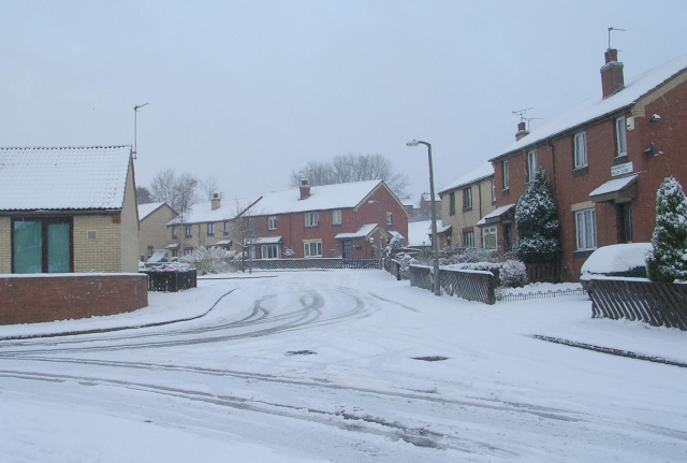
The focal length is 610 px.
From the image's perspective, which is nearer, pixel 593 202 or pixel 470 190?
pixel 593 202

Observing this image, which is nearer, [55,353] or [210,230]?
[55,353]

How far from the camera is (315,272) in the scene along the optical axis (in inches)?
2077

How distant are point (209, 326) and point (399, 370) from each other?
9803 millimetres

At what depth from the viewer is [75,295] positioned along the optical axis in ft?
63.4

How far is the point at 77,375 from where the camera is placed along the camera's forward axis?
10539mm

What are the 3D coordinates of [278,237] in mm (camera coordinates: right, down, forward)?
(-7169, 711, 67562)

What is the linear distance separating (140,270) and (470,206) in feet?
73.1

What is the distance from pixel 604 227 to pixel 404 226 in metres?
46.0

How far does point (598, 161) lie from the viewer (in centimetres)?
2467

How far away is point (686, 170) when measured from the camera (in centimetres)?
2267

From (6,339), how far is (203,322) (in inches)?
221

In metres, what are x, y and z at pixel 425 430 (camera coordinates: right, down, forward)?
(0.92, 2.22, 6.84)

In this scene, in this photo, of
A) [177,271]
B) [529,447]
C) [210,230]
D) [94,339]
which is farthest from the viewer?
[210,230]

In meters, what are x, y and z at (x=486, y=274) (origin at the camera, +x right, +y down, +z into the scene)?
(4.67, 1.40, 19.95)

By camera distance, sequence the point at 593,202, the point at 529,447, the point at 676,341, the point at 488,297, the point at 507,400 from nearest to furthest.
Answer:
the point at 529,447 < the point at 507,400 < the point at 676,341 < the point at 488,297 < the point at 593,202

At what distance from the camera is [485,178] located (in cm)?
3978

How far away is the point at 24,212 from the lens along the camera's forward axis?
78.0ft

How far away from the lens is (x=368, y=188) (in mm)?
65562

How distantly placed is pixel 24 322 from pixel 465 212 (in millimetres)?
31163

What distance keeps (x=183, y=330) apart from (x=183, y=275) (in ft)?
46.3

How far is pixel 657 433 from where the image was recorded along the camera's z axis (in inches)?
258

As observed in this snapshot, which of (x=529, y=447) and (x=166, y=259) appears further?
(x=166, y=259)
